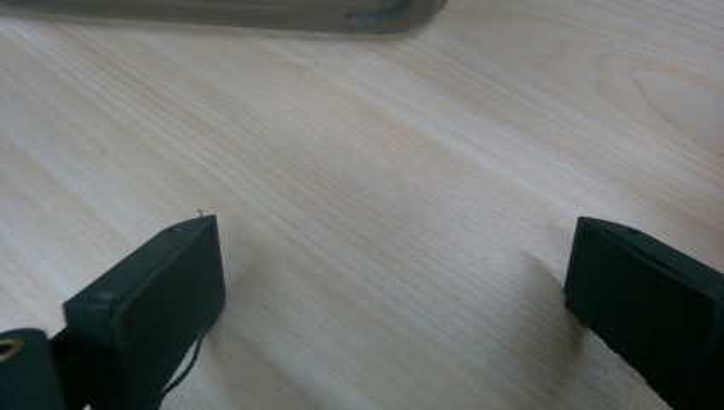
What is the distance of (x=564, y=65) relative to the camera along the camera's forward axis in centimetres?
13.6

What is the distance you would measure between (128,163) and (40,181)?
0.087 ft

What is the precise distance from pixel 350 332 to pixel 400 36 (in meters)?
0.110

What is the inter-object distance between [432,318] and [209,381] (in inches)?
2.26

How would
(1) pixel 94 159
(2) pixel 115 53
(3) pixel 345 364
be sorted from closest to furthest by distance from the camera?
(3) pixel 345 364 < (1) pixel 94 159 < (2) pixel 115 53

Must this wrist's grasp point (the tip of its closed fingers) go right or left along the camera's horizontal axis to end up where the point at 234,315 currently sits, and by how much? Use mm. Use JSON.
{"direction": "left", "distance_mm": 42}

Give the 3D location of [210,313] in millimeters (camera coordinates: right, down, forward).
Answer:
(-34, 25, 84)

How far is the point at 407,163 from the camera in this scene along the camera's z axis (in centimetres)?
11.7

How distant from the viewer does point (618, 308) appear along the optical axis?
71 millimetres

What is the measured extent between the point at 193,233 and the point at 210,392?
42mm

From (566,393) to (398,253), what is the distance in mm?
52

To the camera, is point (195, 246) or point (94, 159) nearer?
point (195, 246)

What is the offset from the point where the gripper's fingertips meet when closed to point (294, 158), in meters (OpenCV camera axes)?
(-0.030, -0.021, 0.006)

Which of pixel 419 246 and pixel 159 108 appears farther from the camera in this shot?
pixel 159 108

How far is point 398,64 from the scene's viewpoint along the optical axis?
0.136 m

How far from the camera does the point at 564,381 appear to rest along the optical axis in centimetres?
8.9

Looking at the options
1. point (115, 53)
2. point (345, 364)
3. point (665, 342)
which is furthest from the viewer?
point (115, 53)

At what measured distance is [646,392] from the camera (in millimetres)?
88

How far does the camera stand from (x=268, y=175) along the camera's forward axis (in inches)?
4.54

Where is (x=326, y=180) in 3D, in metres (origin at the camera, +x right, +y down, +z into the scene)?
(-0.011, -0.007, 0.114)

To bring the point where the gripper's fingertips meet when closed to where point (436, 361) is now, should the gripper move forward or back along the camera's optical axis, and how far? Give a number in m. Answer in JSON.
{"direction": "back", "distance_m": 0.021}

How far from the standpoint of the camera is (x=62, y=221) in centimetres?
10.8

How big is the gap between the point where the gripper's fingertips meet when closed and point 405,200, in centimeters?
0.9

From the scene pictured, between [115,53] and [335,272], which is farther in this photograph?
[115,53]

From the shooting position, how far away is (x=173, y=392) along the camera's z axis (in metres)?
0.088

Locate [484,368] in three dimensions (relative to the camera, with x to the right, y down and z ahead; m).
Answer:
(0.030, 0.040, 0.091)
